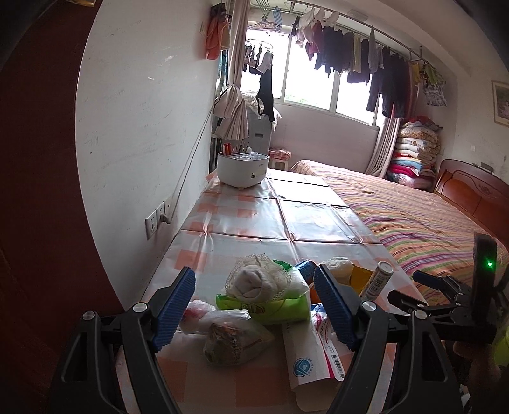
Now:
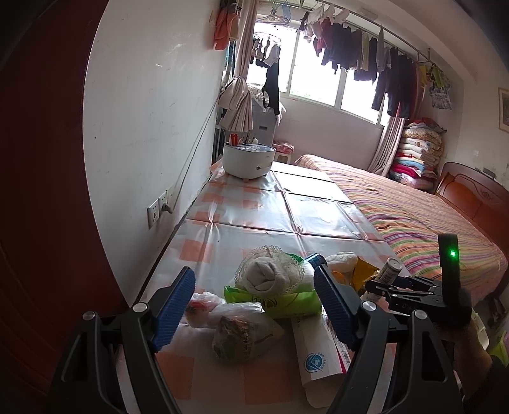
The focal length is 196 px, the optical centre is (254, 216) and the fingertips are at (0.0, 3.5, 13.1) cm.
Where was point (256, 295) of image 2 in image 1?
[245, 302]
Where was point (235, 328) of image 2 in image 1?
[224, 334]
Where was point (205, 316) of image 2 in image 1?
[196, 323]
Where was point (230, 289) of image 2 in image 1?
[221, 296]
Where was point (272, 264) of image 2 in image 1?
[259, 272]
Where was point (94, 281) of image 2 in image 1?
[91, 290]
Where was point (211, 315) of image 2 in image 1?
[201, 322]
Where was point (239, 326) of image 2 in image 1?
[228, 332]
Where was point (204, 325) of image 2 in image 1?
[196, 332]
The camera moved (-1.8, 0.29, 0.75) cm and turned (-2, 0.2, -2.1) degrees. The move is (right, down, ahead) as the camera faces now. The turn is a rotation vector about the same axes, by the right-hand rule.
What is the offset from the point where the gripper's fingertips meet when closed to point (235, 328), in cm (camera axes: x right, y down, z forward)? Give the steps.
Match in image 1: (224, 334)
Lens distortion: too large to triangulate
Depth ≈ 17.9 cm
Right of the camera ≈ -2.0 cm
Down from the camera ≈ 11.7 cm
Offset = (right, down, depth) - fingertips = (-2.0, 11.7, 17.9) - (0.0, 3.5, 13.1) = (-2.0, 8.2, 4.8) cm
Between the fingers? no
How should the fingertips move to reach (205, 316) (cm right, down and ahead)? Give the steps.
Match in image 1: (196, 323)
Lens distortion: too large to triangulate
Depth ≈ 18.4 cm
Right of the camera ≈ -5.2 cm
Down from the camera ≈ 10.7 cm
Offset = (right, down, depth) - fingertips = (-5.2, 10.7, 18.4) - (0.0, 3.5, 13.1) = (-5.2, 7.2, 5.3) cm
Between the fingers? no
